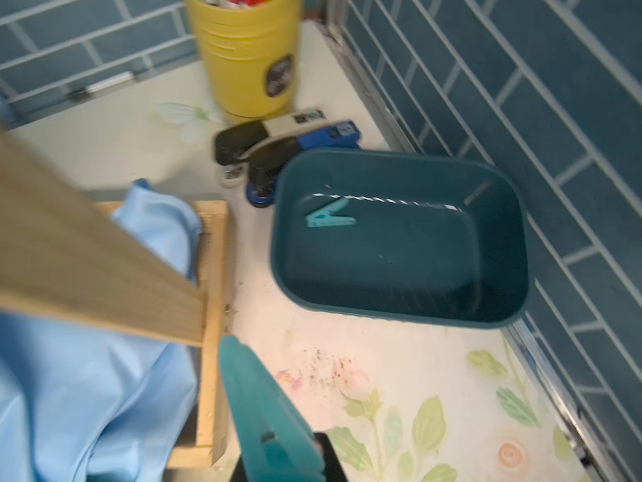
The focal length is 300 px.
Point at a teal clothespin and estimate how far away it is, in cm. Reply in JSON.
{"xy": [322, 218], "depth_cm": 37.0}
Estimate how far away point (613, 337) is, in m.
0.279
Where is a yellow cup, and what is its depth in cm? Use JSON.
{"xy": [248, 37], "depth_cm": 27.9}
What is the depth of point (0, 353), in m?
0.245
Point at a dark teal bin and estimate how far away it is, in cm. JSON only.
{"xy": [428, 260], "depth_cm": 36.0}
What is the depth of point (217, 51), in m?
0.302
